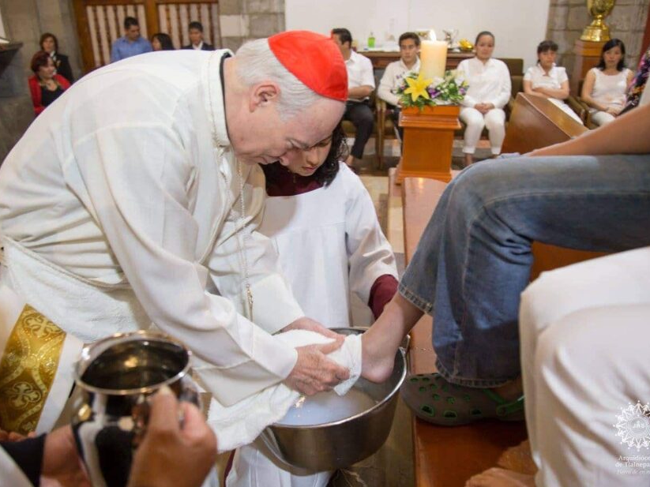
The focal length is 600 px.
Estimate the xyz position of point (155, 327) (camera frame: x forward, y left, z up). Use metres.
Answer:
(1.57, 0.44, -0.22)

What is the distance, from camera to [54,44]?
8265mm

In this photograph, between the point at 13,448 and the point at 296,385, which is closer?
the point at 13,448

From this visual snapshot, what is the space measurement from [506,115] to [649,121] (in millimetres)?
6314

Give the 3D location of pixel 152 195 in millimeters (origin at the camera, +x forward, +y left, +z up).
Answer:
(1327, 380, 106)

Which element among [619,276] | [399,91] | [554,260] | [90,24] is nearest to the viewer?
[619,276]

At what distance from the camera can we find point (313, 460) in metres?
1.50

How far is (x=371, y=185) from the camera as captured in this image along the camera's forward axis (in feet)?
18.9

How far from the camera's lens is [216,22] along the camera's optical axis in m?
9.22

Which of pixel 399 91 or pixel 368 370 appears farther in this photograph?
pixel 399 91

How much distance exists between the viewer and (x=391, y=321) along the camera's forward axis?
143cm

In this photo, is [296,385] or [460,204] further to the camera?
[296,385]

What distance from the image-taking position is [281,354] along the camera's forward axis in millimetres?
1487

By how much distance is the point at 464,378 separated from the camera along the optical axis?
1.29 m

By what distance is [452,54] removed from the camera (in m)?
7.34

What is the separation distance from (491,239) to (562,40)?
7.50 meters

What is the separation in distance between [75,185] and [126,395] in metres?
0.88

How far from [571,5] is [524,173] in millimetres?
7521

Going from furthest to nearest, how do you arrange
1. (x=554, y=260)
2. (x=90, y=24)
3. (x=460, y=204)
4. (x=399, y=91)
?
(x=90, y=24) → (x=399, y=91) → (x=554, y=260) → (x=460, y=204)

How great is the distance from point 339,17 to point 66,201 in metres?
7.24

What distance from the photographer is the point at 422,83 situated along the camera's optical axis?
14.5ft

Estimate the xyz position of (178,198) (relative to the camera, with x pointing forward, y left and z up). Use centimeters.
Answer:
(143, 35, 11)

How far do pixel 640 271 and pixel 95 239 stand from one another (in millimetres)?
1214
